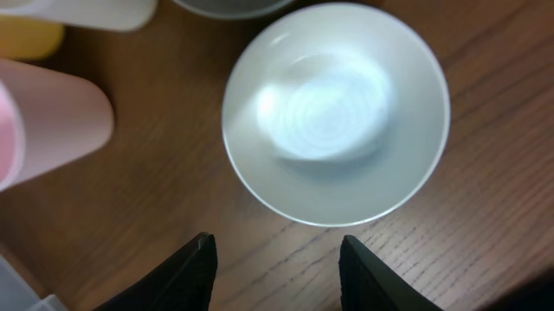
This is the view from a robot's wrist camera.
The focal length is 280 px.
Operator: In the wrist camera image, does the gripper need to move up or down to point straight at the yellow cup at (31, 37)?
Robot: up
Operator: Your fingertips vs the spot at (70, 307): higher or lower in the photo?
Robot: higher
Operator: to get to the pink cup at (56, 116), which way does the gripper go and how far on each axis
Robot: 0.123 meters to the left, then 0.026 meters up, then 0.078 meters forward
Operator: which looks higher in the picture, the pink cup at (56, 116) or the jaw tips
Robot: the pink cup at (56, 116)
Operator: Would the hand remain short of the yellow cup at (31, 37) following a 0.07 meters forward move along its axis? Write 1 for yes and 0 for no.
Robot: 1
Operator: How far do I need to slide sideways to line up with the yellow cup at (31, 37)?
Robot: 0.165 meters to the left
